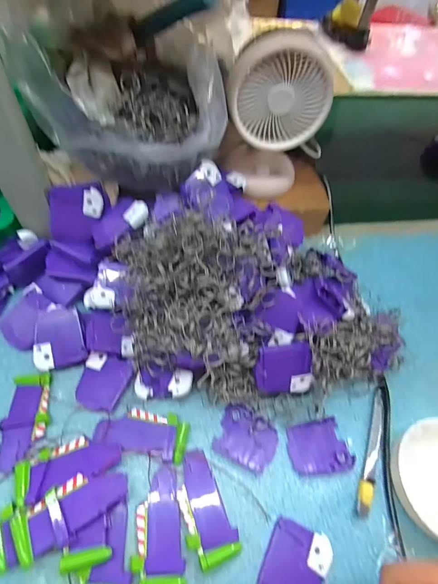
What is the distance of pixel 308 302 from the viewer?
1.197 ft

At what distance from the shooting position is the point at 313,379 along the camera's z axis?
34.9 cm

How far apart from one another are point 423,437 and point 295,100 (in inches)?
14.73

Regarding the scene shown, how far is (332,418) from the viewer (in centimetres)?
36.2

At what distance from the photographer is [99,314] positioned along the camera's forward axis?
376 millimetres

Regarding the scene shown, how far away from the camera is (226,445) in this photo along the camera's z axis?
34.1 cm

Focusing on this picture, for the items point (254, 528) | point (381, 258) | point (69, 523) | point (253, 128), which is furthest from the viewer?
point (381, 258)

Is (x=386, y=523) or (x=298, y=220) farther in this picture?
(x=298, y=220)

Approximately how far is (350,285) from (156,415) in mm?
253

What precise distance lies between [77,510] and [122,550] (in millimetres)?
52

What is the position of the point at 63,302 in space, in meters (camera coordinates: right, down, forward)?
(-0.176, 0.012, 0.382)

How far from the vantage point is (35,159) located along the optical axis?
1.146ft

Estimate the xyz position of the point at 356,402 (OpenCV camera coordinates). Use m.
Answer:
(0.153, 0.123, 0.377)

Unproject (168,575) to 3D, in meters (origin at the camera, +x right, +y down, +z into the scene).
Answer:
(-0.041, 0.235, 0.280)

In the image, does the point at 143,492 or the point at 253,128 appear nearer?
the point at 143,492

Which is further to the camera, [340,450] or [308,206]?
[308,206]

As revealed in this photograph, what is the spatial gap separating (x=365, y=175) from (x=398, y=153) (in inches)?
2.76

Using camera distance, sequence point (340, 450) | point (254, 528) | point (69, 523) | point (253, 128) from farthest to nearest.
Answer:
point (253, 128) > point (340, 450) > point (254, 528) > point (69, 523)

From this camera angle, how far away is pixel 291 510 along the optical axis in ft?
1.040

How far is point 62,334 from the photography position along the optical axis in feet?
1.186

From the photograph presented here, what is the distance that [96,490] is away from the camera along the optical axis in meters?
0.291

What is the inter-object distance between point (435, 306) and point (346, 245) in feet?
0.474

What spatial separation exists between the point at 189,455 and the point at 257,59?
15.32 inches
